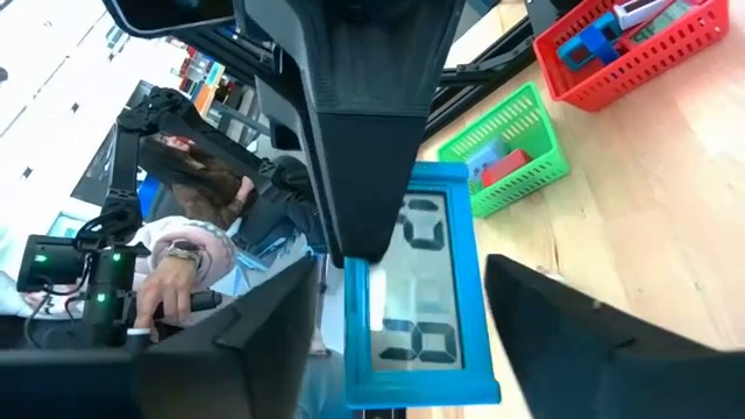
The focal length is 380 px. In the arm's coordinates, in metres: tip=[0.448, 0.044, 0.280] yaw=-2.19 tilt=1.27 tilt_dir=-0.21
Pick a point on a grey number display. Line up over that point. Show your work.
Grey number display: at (421, 292)
Going straight down, the gripper lands at: (407, 271)
Gap right in the picture ≈ 0.006 m
Gap up in the picture ≈ -0.010 m
Picture right, in the arm's axes = (cos(yaw), sin(yaw)) = (cos(-2.19), sin(-2.19)) = (-0.580, -0.814)
Picture up, in the arm's axes = (-sin(yaw), cos(yaw)) = (0.814, -0.580)
Move = gap right · picture right + gap up · picture up = 0.006 · (-0.580, -0.814) + (-0.010) · (0.814, -0.580) = (-0.012, 0.001) m
New position = tip + move = (0.448, 0.044) + (-0.012, 0.001) = (0.436, 0.045) m
Length of the move = √((-0.012)² + 0.001²) = 0.012 m
Already lined up (within 0.02 m)? 0.012 < 0.02, so yes
